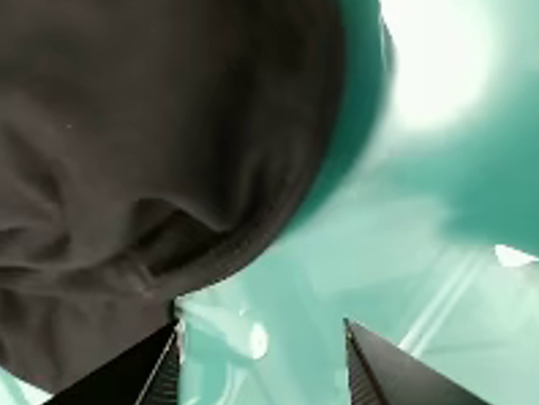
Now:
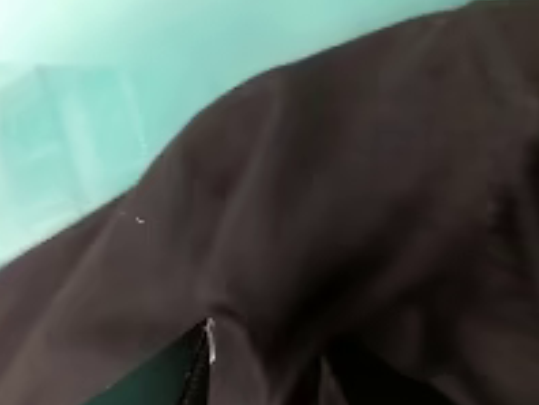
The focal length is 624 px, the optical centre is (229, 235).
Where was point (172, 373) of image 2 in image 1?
on the gripper
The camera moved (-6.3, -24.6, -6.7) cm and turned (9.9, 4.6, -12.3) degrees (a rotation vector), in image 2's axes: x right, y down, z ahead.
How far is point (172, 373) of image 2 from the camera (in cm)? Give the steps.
Match in image 1: it moves with the camera, so can't triangulate
Depth: about 12.9 cm
